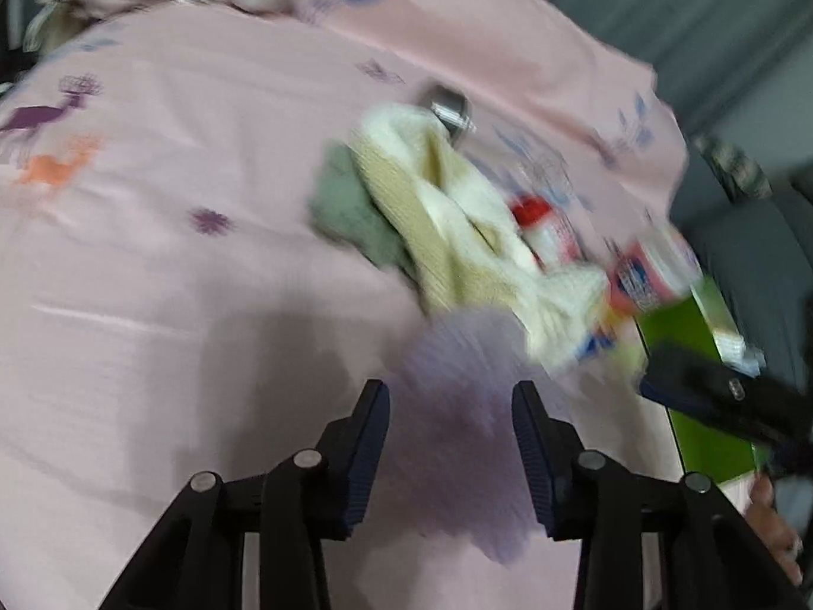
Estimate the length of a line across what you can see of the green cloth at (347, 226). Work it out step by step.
Real size ~ 3.0 cm
Edge pixels: (330, 237), (379, 209)
Size in pixels = sqrt((379 - 330)**2 + (237 - 209)**2) = 56 px
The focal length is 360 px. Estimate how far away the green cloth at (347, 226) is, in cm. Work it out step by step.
Depth = focal length * real size / size in pixels = 360 * 3.0 / 56 = 19.3 cm
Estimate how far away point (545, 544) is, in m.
0.162
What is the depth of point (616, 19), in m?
0.783
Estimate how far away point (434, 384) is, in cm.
16.7
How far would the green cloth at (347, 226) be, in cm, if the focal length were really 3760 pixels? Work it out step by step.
Depth = focal length * real size / size in pixels = 3760 * 3.0 / 56 = 201.4 cm
